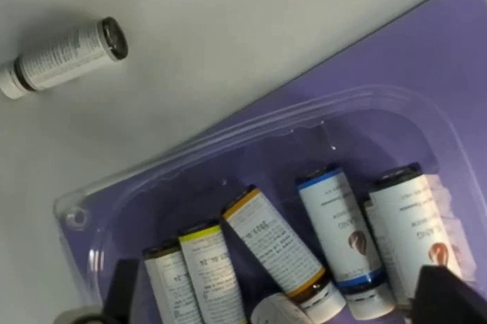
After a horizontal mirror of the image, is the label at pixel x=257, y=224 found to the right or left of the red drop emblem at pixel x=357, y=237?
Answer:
right
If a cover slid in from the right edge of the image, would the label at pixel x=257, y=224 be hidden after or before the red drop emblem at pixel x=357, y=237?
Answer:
after
